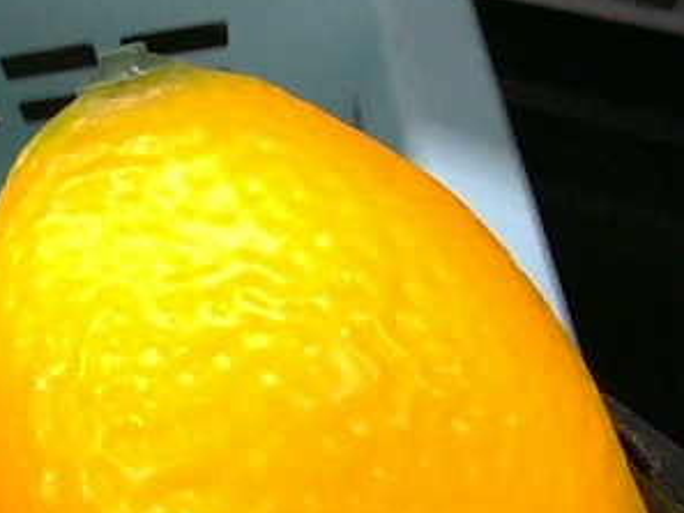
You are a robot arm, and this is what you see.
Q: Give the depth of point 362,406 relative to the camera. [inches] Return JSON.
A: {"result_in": 2.6}
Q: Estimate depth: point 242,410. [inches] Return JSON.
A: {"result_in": 2.5}
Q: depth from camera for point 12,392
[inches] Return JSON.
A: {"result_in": 2.6}
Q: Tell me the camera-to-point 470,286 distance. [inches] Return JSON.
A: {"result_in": 3.0}
